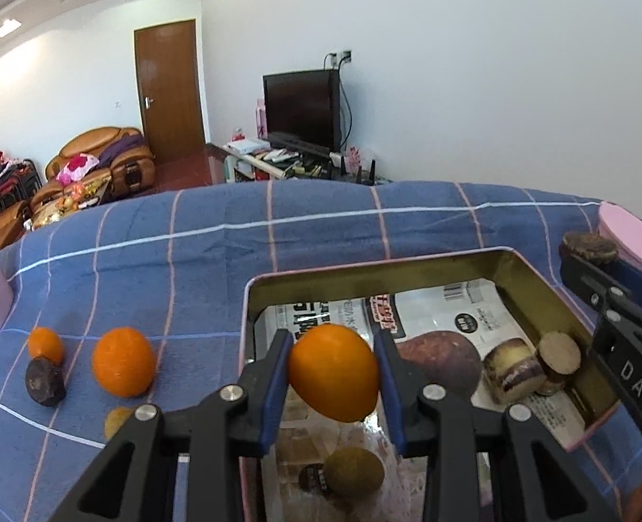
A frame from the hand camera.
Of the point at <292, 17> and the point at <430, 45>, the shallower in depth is the point at <430, 45>.
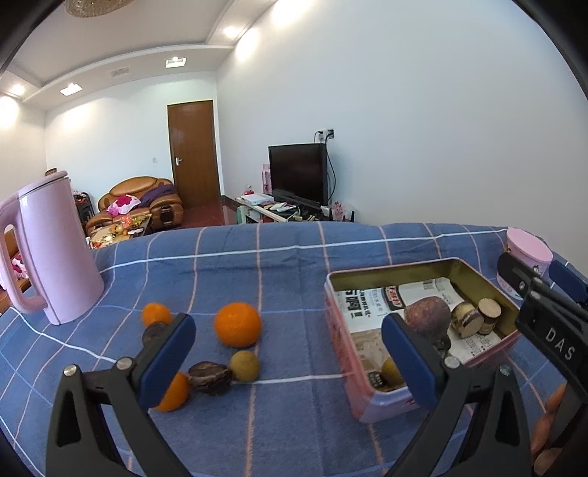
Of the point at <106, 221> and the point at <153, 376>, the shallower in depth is the point at <153, 376>.
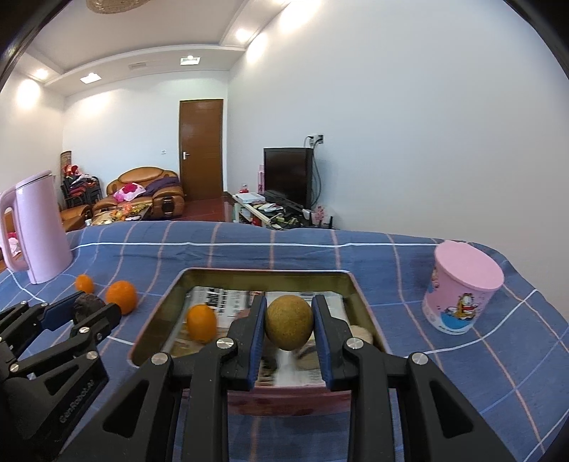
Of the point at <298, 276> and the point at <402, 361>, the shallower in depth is the point at <402, 361>.
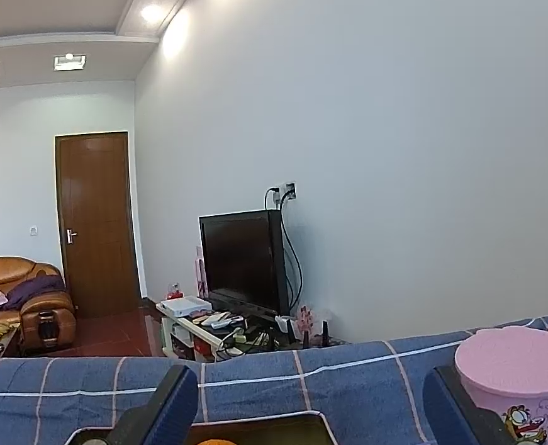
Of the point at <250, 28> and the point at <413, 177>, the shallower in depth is the point at <413, 177>.
